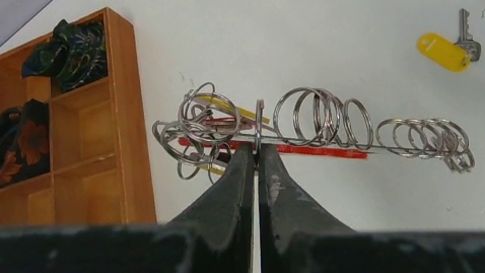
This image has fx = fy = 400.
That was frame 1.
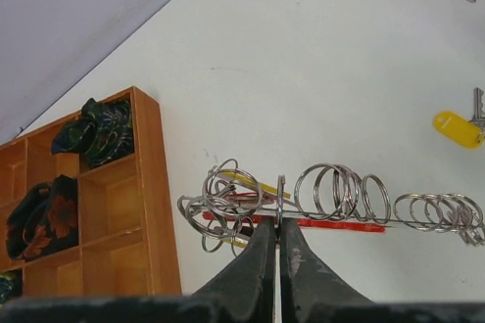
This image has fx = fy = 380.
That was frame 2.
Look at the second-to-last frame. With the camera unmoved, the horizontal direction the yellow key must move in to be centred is left.
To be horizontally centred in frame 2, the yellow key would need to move left.
